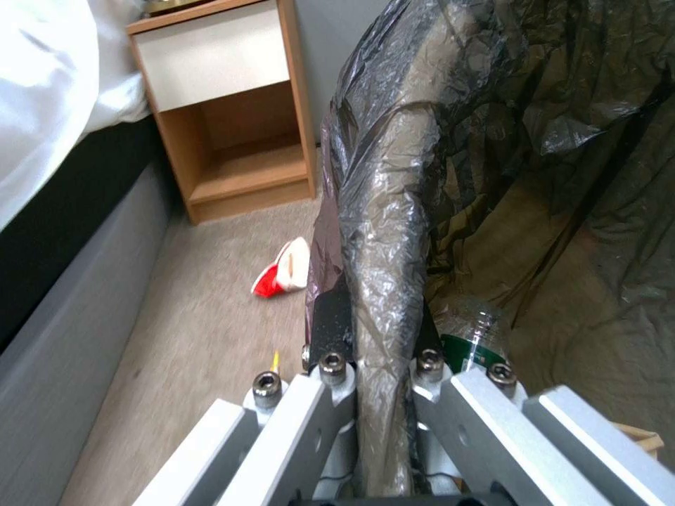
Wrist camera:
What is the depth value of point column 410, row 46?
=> 0.125 metres.
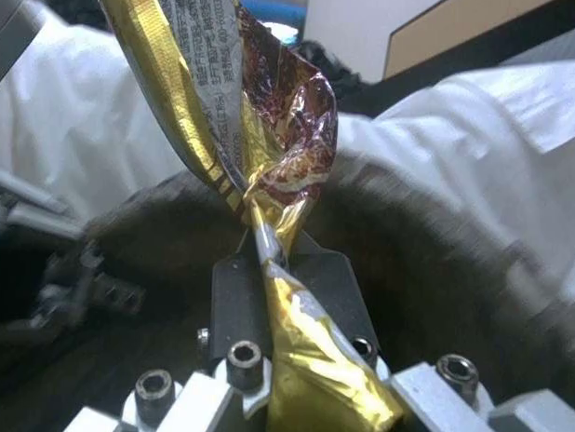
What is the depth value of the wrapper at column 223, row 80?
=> 0.143 metres.
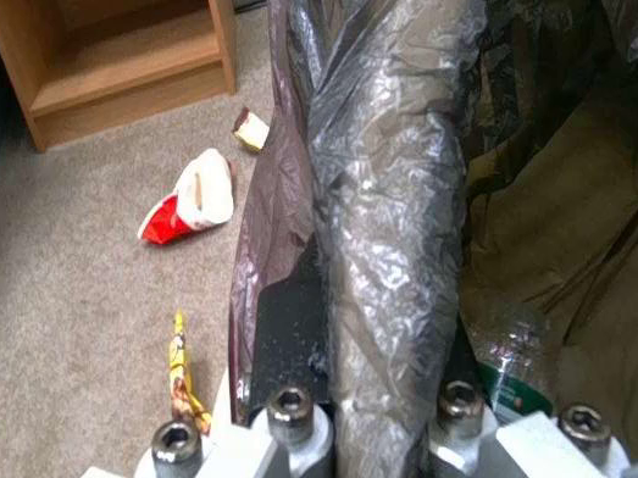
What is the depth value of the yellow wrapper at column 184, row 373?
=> 0.658 metres.
